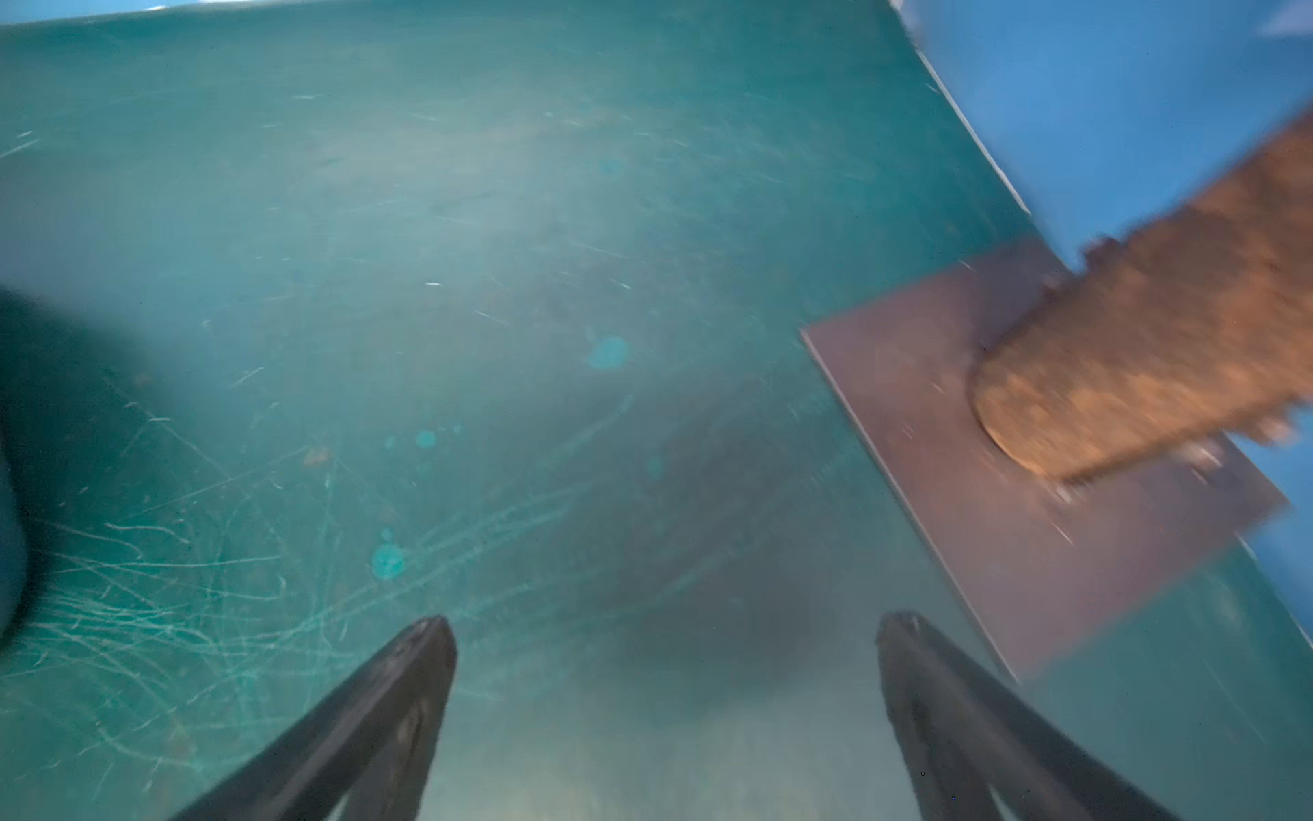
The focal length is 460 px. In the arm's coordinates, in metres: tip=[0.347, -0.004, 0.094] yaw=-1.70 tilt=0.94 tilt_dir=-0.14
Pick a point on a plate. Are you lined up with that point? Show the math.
Plate: pixel (1030, 541)
Where the gripper would land if lowered straight down: (664, 662)
Error right in the image ≈ 0.151 m
Error up in the image ≈ 0.042 m
Image right, in the arm's axes = (cos(yaw), sin(yaw)) = (cos(-1.70), sin(-1.70)) = (-0.129, -0.992)
Image up, in the arm's axes = (-sin(yaw), cos(yaw)) = (0.992, -0.129)
Move = error right × image right + error up × image up = 0.151 × (-0.129, -0.992) + 0.042 × (0.992, -0.129) = (0.022, -0.155) m
New position = tip + move = (0.347, -0.004) + (0.022, -0.155) = (0.369, -0.159) m
Length of the move = √(0.022² + (-0.155)²) = 0.157 m
Lined up (within 0.02 m)? 0.157 ≥ 0.02, so no
